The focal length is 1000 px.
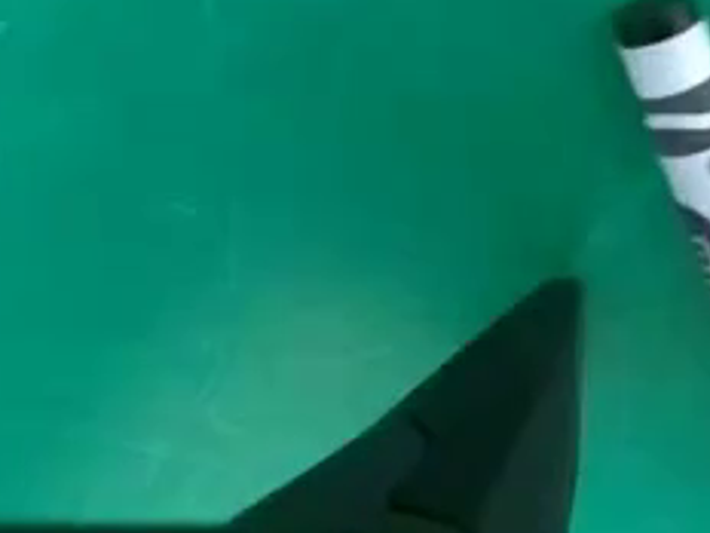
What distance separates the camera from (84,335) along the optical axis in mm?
111

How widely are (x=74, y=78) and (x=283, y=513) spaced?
0.168 ft

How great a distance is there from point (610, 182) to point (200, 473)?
2.14 inches

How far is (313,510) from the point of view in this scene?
0.213 ft

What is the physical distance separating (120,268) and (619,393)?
53 millimetres

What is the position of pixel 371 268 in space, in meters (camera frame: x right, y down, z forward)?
(0.002, 0.000, 0.104)

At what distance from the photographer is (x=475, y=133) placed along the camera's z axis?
97 millimetres

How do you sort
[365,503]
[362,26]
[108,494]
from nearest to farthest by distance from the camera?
1. [365,503]
2. [362,26]
3. [108,494]

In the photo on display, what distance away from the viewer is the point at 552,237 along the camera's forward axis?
0.331 feet

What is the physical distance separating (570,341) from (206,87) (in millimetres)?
42

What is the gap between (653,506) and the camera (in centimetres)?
11.3

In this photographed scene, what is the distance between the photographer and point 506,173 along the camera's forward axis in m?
0.10

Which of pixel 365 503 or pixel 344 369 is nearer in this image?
pixel 365 503

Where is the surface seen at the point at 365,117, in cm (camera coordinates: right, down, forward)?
(0.1, -1.4, 9.8)

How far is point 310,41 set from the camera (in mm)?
95

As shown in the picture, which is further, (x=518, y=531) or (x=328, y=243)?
(x=328, y=243)

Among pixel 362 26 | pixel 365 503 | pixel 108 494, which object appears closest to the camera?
pixel 365 503

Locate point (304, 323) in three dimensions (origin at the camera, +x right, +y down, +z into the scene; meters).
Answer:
(-0.005, 0.006, 0.107)

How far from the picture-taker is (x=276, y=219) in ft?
0.34

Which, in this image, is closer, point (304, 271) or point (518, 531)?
point (518, 531)

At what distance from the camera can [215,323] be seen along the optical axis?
0.11m

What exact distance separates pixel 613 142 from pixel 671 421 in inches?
1.32

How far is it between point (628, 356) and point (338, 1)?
48 millimetres
